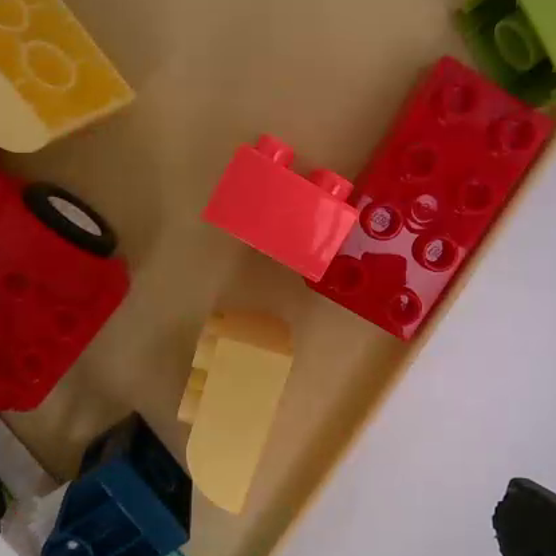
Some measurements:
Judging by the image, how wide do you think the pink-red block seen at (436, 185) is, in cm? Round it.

3

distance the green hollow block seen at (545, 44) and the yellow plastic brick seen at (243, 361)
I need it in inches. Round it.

4

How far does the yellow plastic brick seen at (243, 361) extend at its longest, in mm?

52

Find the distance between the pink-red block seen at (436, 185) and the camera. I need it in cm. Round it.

13

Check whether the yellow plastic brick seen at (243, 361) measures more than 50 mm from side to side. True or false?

False.

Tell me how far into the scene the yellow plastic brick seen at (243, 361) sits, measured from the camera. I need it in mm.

132

